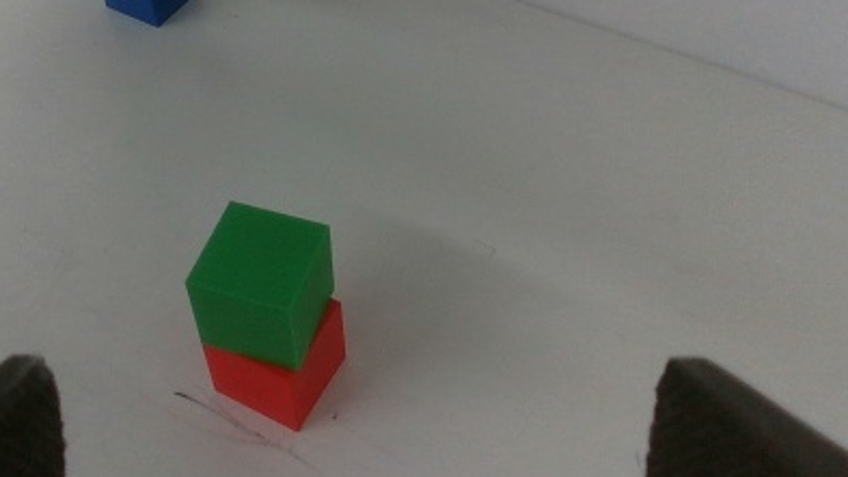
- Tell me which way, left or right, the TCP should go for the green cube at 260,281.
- Left.
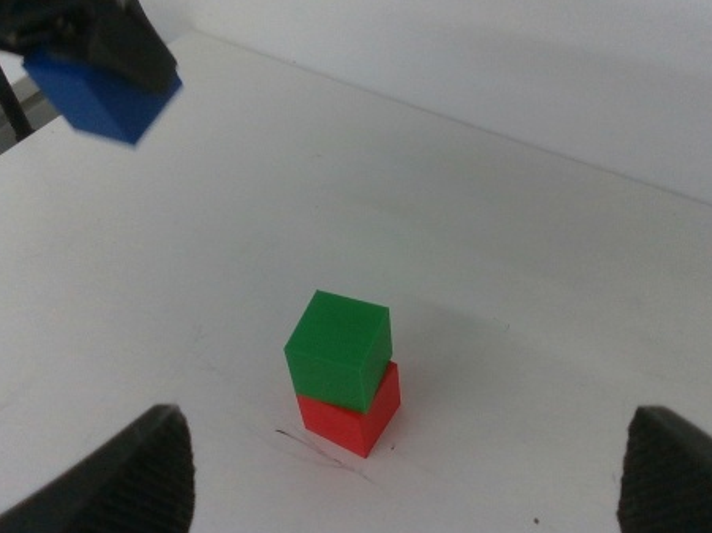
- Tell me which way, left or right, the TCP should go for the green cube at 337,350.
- Left.
